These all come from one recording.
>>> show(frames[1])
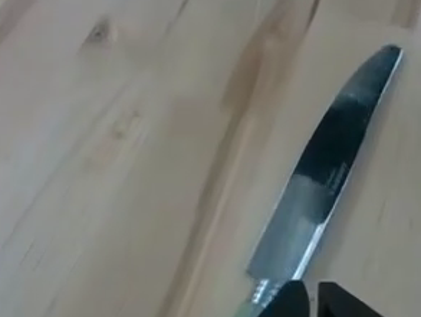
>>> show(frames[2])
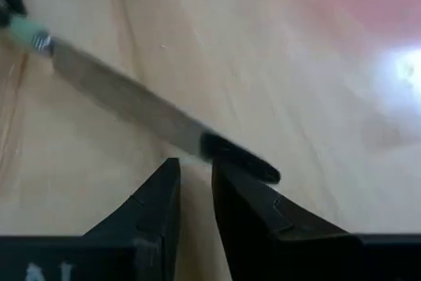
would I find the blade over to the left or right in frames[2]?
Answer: left
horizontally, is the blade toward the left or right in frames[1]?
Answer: right
